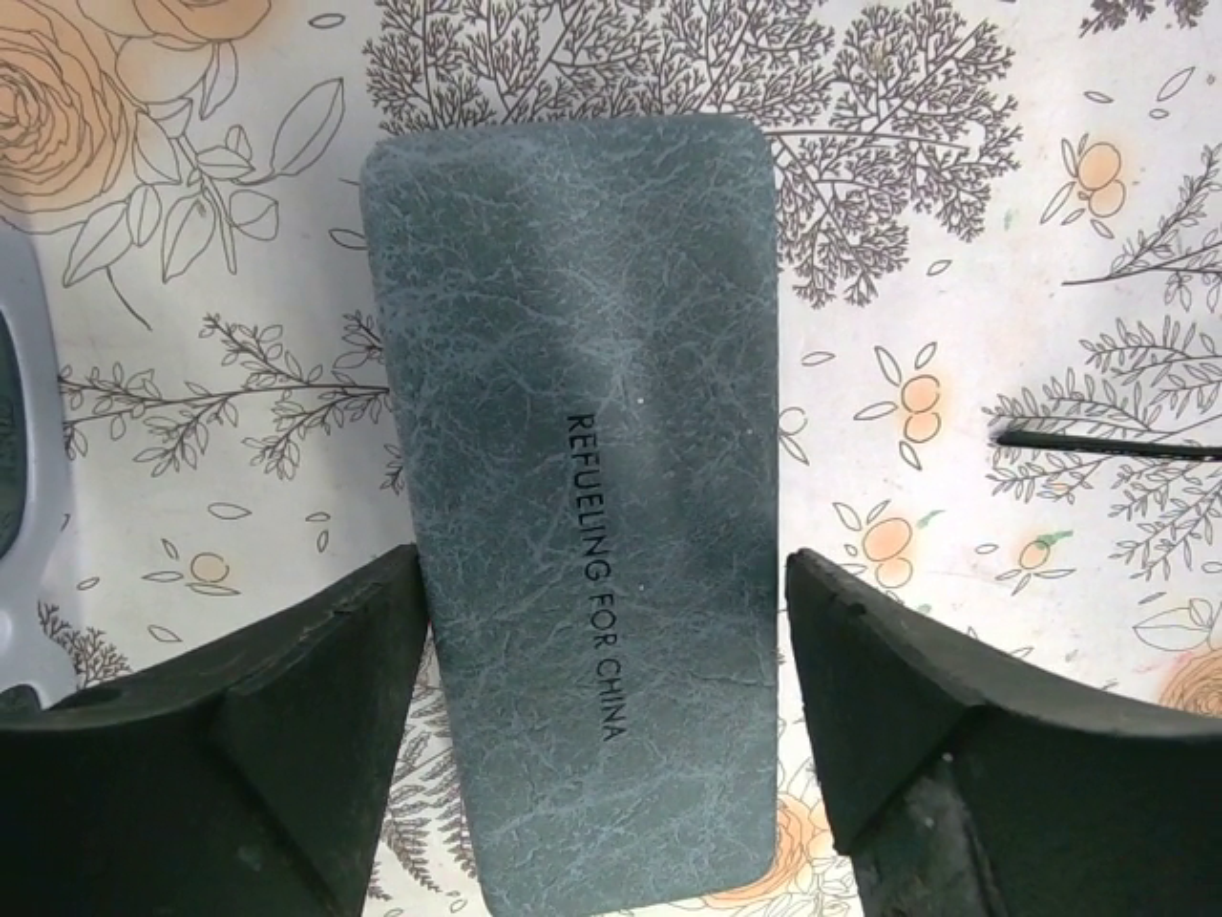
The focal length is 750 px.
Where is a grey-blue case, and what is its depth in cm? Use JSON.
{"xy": [575, 276], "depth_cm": 11.5}
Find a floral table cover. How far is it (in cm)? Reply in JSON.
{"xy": [999, 190], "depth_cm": 15.9}
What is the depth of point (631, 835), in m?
0.15
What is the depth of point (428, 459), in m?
0.12
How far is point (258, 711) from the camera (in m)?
0.08
